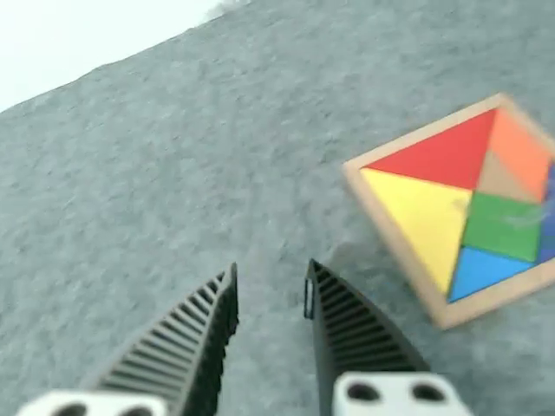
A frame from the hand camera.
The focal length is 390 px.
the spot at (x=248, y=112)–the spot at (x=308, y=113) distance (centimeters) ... 5.0
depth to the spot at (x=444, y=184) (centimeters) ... 23.5
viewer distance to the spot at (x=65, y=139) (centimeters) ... 35.3
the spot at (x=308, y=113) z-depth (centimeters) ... 29.8
